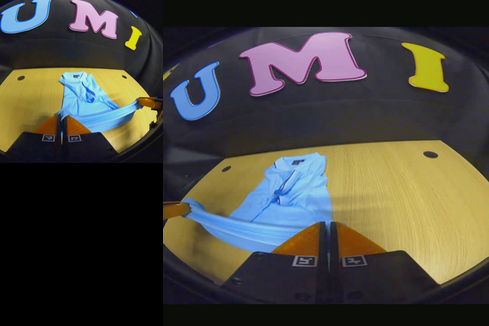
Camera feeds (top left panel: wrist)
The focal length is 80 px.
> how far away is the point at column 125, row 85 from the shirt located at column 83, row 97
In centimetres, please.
38.2 centimetres
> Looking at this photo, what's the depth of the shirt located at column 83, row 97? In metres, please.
0.326 metres
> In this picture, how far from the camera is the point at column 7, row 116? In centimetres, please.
15.8 centimetres
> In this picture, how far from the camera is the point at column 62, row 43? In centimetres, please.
37.5 centimetres
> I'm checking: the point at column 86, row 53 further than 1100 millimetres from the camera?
no
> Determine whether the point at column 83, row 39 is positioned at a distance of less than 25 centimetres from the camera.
no
